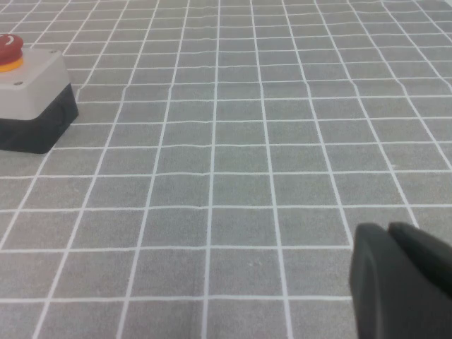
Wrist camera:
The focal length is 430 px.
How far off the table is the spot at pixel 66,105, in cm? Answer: 2.1 cm
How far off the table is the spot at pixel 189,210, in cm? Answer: 0.0 cm
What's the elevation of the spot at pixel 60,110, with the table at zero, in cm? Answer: 2.2 cm
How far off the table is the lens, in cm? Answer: 22.5 cm
